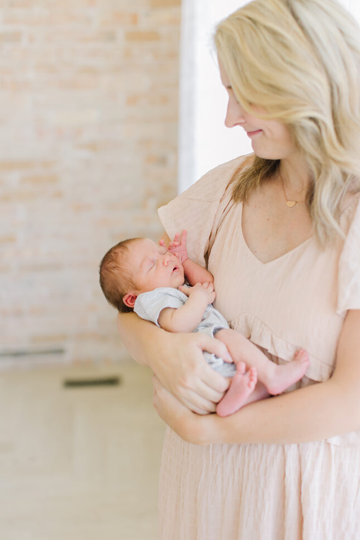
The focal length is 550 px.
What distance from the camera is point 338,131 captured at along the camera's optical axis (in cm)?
105

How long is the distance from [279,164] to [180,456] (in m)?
0.72

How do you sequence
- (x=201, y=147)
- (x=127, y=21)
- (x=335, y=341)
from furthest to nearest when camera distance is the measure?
(x=127, y=21) > (x=201, y=147) > (x=335, y=341)

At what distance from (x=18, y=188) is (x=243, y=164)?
2.24m

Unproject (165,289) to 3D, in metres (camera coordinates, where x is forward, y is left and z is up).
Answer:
(1.33, 0.03, -0.05)

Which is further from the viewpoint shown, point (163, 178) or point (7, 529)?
point (163, 178)

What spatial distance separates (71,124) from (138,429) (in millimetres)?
1788

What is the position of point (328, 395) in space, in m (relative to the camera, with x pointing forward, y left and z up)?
(1.00, -0.27, -0.23)

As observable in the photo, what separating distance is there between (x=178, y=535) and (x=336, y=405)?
0.59m

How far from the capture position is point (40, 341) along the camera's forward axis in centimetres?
355

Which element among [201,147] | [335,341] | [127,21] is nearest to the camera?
[335,341]

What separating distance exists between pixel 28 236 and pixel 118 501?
1674 mm

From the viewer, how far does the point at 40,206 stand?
132 inches

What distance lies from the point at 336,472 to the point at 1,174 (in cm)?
278

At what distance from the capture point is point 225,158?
2003 millimetres

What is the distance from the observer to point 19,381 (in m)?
3.47

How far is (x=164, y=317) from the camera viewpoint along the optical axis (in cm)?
125

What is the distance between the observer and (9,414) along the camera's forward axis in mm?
3137

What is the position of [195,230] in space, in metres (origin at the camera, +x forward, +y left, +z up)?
(1.43, -0.04, 0.10)

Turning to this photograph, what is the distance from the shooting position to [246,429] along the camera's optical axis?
106 cm

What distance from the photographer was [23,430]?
2989mm

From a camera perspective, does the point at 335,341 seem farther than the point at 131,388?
No

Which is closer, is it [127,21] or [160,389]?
[160,389]
